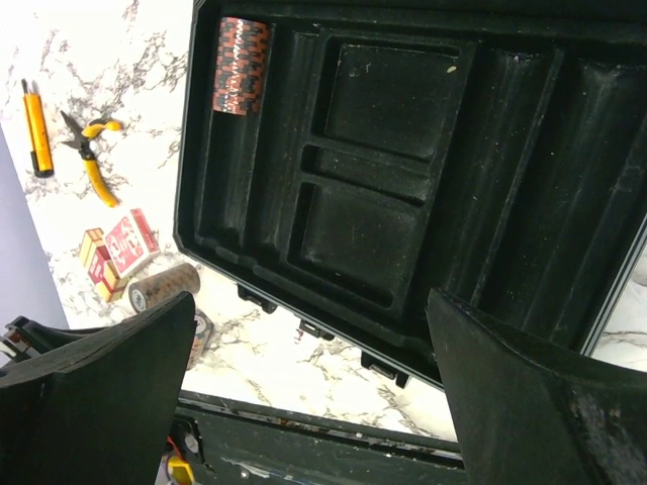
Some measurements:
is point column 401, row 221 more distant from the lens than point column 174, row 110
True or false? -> False
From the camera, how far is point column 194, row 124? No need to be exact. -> 0.33 m
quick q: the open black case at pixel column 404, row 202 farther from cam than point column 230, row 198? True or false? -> False
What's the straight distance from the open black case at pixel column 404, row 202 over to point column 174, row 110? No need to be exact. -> 0.29 m
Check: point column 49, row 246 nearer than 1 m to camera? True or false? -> True
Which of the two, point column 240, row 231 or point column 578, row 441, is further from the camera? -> Point column 240, row 231
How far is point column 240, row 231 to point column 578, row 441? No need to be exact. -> 0.31 m
